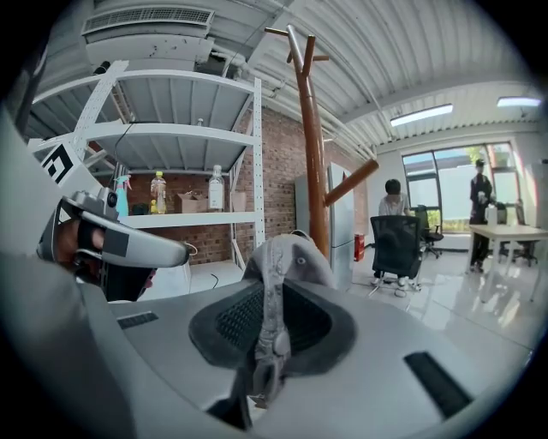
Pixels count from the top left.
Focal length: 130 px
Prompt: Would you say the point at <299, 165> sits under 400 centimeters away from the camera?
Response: Yep.

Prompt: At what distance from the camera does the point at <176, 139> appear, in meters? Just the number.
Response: 0.540

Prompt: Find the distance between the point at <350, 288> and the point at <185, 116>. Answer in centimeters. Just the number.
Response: 256.1

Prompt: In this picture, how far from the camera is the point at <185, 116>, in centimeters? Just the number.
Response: 78.3

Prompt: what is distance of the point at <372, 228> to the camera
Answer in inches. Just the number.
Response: 44.7

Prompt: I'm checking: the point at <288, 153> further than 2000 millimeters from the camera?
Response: Nope.

